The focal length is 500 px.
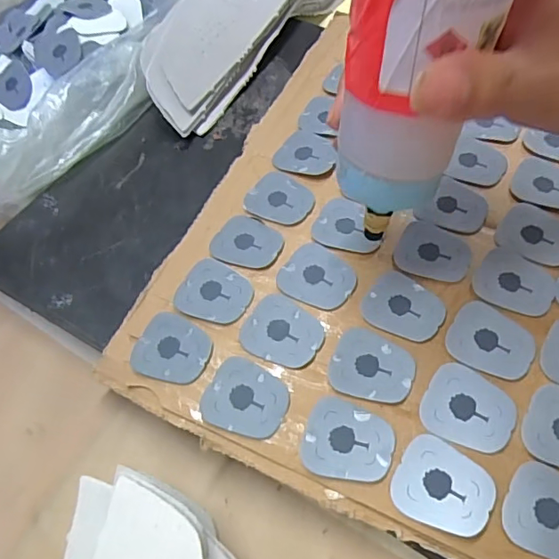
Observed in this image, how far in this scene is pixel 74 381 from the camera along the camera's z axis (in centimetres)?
27.6

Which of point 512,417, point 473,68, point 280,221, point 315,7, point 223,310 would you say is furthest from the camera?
point 315,7

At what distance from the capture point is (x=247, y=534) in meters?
0.233

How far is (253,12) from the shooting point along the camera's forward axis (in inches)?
14.38

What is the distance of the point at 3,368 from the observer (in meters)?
0.282

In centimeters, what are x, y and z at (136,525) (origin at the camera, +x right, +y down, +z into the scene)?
(-5.8, 10.0, 20.3)

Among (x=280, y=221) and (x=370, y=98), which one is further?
(x=280, y=221)

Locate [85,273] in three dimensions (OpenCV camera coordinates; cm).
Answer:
(-11.1, -0.3, 28.7)

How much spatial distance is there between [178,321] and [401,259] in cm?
12.2

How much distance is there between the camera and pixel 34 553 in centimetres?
23.1

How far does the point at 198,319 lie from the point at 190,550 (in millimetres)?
106

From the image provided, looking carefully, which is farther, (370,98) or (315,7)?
(315,7)

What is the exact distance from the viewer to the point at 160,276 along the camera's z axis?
0.278m

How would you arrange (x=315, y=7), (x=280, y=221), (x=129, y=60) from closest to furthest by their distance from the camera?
(x=280, y=221) → (x=129, y=60) → (x=315, y=7)

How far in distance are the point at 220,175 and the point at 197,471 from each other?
6.88 inches

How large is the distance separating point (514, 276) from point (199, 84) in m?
0.232

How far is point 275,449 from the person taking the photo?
0.225 m

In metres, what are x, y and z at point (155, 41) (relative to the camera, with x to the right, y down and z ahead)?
(-0.086, -0.165, 0.346)

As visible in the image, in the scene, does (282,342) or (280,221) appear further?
(280,221)

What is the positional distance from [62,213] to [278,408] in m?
0.185

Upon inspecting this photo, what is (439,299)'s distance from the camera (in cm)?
25.5

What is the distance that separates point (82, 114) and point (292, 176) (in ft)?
0.485

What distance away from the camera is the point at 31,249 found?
0.295 meters
